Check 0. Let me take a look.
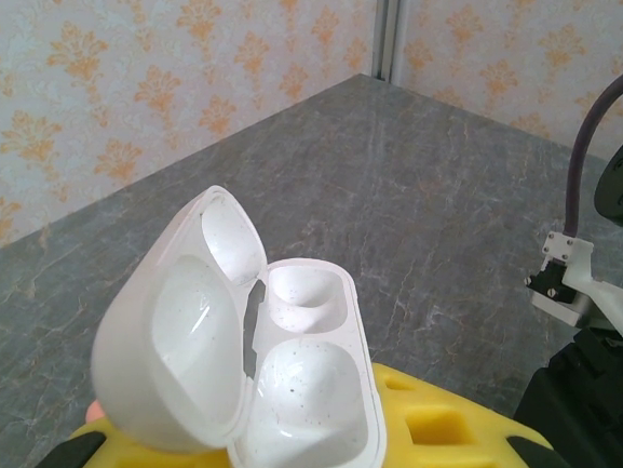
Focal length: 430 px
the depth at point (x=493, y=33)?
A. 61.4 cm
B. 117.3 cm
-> A. 61.4 cm
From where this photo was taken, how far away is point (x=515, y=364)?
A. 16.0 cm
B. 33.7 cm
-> B. 33.7 cm
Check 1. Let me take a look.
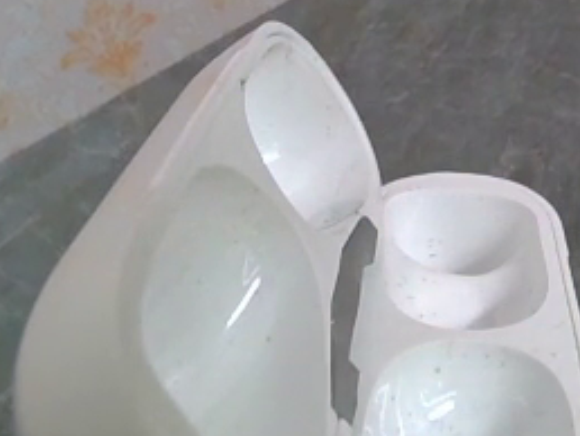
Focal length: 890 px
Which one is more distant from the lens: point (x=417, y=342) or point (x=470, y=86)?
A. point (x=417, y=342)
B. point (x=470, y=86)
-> B. point (x=470, y=86)
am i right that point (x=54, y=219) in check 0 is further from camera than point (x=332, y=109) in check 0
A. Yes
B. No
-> B. No
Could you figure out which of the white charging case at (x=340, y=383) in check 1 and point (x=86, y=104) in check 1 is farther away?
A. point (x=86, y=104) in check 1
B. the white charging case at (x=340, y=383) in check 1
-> A. point (x=86, y=104) in check 1
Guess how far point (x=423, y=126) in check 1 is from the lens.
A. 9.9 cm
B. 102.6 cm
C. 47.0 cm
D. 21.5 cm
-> C. 47.0 cm
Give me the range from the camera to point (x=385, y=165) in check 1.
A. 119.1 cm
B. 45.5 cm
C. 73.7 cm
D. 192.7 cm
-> B. 45.5 cm
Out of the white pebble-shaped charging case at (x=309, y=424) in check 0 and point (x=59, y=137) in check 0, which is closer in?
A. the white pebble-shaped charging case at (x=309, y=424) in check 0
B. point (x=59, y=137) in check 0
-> A. the white pebble-shaped charging case at (x=309, y=424) in check 0
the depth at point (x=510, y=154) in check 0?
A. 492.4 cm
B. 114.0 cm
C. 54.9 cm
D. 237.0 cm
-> C. 54.9 cm
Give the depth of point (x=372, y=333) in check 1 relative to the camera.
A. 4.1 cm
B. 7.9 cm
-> B. 7.9 cm
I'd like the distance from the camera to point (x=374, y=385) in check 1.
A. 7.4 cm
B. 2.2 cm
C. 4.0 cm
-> A. 7.4 cm
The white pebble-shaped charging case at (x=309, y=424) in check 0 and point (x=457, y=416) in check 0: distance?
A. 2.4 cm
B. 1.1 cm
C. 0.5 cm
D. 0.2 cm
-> A. 2.4 cm
